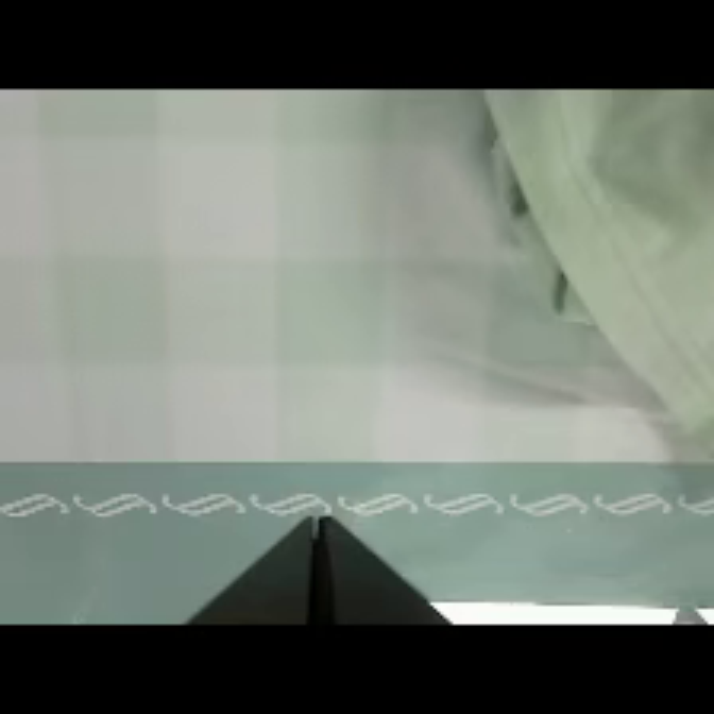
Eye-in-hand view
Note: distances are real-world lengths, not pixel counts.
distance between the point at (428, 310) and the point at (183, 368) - 10cm
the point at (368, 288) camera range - 28cm
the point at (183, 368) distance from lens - 29cm
